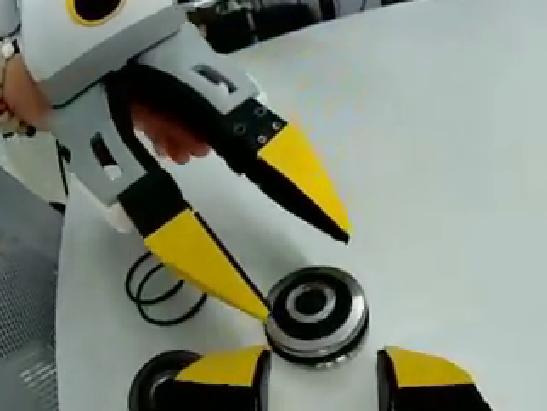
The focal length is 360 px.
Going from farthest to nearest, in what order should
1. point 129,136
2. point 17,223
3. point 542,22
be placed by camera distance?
point 542,22
point 17,223
point 129,136

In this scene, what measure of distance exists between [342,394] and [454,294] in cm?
6.4

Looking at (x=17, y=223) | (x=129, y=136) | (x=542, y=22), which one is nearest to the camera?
(x=129, y=136)

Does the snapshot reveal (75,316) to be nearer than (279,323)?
No

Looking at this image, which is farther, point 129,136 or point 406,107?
point 406,107

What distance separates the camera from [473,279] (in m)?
0.141

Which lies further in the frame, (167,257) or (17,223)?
(17,223)

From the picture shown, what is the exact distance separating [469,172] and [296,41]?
429 millimetres

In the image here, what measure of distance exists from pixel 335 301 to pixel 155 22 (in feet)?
0.470

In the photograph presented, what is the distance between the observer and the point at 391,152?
9.12 inches

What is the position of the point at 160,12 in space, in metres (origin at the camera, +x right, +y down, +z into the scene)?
(-0.054, -0.085, 0.140)

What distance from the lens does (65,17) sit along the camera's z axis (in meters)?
0.112

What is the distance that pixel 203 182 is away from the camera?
0.867 feet

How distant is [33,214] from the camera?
10.99 inches

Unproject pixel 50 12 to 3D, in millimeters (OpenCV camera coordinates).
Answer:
(-92, -72, 106)

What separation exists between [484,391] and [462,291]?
49mm

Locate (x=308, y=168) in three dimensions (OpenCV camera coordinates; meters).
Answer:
(0.013, -0.014, 0.135)

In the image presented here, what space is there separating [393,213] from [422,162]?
51 mm

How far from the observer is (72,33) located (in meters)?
0.118

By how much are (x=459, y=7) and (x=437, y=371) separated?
27.74 inches

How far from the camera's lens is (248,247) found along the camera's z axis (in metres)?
0.198

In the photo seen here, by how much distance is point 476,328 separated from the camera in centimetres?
12.3

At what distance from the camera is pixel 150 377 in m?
0.127
